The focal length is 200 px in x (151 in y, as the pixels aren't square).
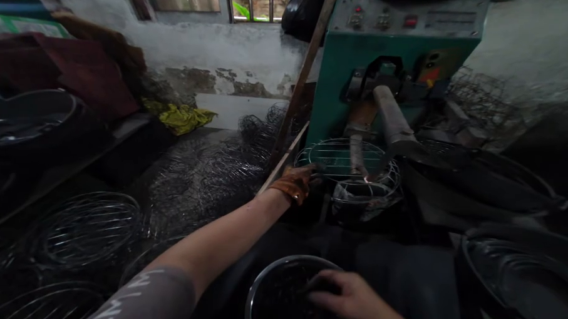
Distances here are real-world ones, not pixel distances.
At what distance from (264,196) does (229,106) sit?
139.9 centimetres

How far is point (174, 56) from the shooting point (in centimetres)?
124.5

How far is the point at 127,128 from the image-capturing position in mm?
1094

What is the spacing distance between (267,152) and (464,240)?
81.6 cm

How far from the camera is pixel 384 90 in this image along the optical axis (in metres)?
0.461

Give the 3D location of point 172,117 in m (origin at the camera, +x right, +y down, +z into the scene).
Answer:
(-0.839, -0.426, 1.431)

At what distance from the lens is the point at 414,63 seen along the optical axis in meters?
0.496

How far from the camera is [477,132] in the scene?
421mm

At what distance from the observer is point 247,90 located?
140.8cm

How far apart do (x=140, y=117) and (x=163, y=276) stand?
4.575 ft

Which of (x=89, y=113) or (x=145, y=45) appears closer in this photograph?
(x=89, y=113)

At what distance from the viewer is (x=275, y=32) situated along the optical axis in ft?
3.369

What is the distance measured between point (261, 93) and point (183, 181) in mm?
970

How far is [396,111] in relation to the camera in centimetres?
37.2

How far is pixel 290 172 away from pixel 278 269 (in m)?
0.246

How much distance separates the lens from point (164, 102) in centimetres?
162.7

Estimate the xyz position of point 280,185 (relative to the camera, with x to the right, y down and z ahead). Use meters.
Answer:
(-0.007, 0.062, 0.362)

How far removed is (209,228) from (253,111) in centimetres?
134.3

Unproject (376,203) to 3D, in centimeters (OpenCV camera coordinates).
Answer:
(42.6, 26.4, 92.9)
